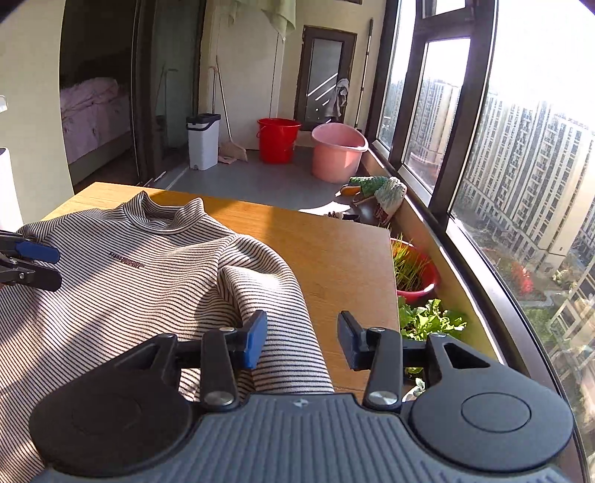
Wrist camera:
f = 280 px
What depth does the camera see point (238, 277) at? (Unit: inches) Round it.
9 in
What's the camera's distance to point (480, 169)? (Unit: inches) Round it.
36 in
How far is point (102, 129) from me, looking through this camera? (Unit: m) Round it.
1.54 m
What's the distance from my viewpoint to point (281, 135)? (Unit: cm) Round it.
198 cm
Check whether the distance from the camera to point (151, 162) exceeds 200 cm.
No
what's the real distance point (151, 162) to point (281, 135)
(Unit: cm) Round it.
98 cm
